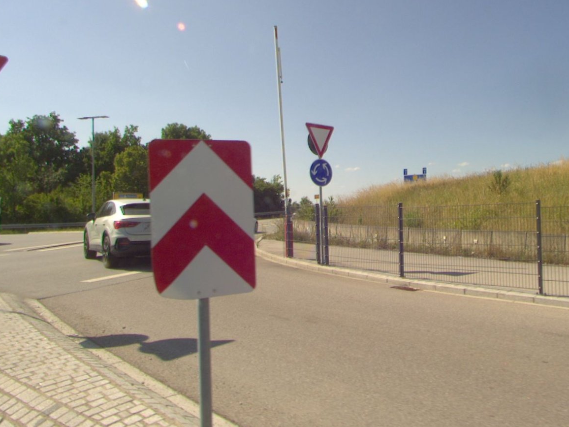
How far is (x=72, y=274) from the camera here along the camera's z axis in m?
10.6

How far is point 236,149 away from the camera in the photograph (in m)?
2.36

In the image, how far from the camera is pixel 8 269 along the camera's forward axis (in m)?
11.7

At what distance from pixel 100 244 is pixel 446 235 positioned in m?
9.36

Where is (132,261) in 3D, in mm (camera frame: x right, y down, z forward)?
(-3754, 1151, 12733)

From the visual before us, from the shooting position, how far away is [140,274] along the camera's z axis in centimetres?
1049

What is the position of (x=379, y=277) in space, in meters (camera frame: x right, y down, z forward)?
(1.75, 1.12, 8.76)

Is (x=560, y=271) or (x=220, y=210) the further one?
(x=560, y=271)

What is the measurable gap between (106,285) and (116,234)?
2293mm

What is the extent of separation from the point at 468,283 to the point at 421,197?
550 inches

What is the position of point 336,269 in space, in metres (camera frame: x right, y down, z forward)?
(1.10, 1.10, 9.98)

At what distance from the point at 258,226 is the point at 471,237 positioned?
39.2ft

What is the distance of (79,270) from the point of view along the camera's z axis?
36.6 ft

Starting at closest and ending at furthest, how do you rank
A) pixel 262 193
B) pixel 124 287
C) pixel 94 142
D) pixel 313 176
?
pixel 262 193
pixel 124 287
pixel 313 176
pixel 94 142

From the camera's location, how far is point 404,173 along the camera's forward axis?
71.9 metres

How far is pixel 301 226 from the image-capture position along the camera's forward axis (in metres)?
2.47

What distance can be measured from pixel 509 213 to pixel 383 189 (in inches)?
419

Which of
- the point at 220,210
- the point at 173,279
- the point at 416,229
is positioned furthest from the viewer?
the point at 416,229

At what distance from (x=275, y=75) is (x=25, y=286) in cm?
821

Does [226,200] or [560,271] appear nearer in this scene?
[226,200]

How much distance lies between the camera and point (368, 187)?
26.8 metres

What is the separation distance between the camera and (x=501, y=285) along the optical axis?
806 centimetres

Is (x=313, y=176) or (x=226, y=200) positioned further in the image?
(x=313, y=176)
